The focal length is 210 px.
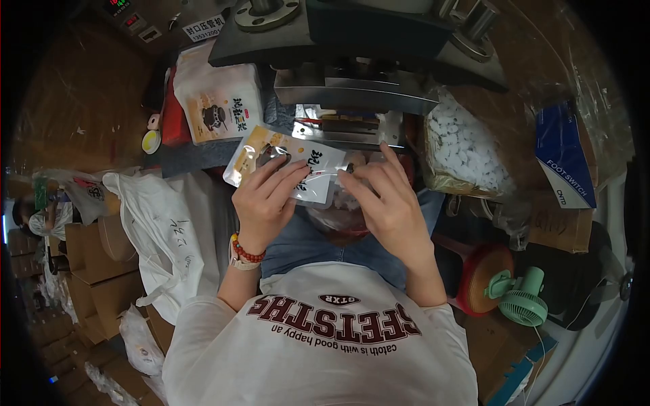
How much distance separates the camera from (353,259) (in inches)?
20.24

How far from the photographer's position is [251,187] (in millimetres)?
249

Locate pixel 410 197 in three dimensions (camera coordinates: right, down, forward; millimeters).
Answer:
(92, -13, 206)

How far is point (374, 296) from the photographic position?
0.285 m

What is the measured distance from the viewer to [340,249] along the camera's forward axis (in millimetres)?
534

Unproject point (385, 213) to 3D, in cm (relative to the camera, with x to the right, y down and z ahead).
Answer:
(6.0, 0.4, 19.5)

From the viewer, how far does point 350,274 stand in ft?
1.134

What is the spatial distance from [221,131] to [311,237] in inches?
12.95

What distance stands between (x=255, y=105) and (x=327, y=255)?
1.261ft

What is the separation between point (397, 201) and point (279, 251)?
14.62 inches

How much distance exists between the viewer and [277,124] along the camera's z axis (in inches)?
14.94

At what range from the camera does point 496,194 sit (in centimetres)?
29.2

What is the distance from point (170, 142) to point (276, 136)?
25.9 centimetres

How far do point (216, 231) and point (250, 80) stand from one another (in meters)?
0.449

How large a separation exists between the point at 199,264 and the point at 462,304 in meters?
0.931

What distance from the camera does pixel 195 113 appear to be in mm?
336

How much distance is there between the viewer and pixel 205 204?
506mm

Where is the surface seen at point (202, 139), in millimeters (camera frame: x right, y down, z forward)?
(-257, -151, 373)
